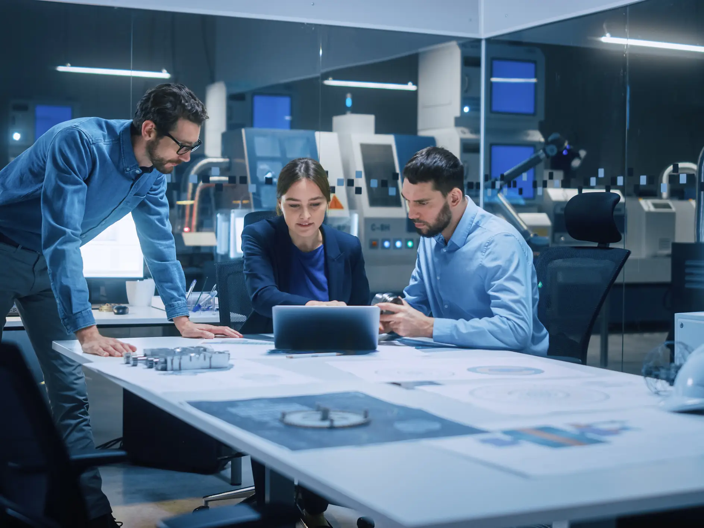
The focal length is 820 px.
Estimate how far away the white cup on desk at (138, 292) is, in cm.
396.1
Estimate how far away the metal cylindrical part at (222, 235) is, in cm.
463.7
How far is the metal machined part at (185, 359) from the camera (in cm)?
184.6
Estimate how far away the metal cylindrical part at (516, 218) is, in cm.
527.0
